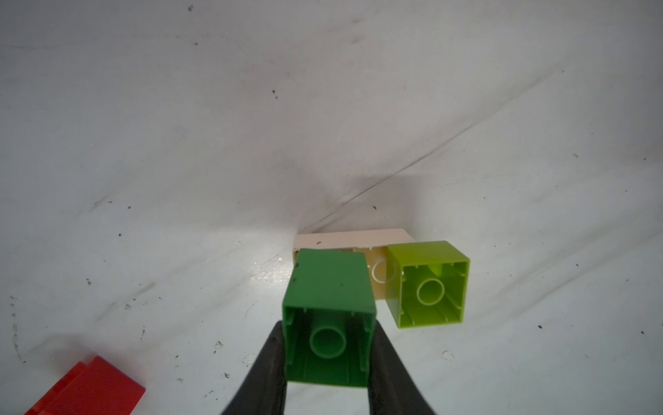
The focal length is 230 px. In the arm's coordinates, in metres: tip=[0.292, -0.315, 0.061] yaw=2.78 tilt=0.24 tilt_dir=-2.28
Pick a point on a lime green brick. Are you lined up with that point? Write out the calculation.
Lime green brick: pixel (426, 267)
Going straight down, the gripper lands at: (328, 334)
Error right in the image ≈ 0.046 m
Error up in the image ≈ 0.019 m
Image right, in the arm's axes = (cos(yaw), sin(yaw)) = (cos(2.78), sin(2.78)) = (-0.935, 0.354)
Image up, in the arm's axes = (-sin(yaw), cos(yaw)) = (-0.354, -0.935)
Move = error right × image right + error up × image up = 0.046 × (-0.935, 0.354) + 0.019 × (-0.354, -0.935) = (-0.050, -0.001) m
Target = tip + move = (0.292, -0.315) + (-0.050, -0.001) = (0.242, -0.316) m
Distance to move = √((-0.050)² + (-0.001)²) = 0.050 m
Lined up (within 0.02 m)? 0.050 ≥ 0.02, so no
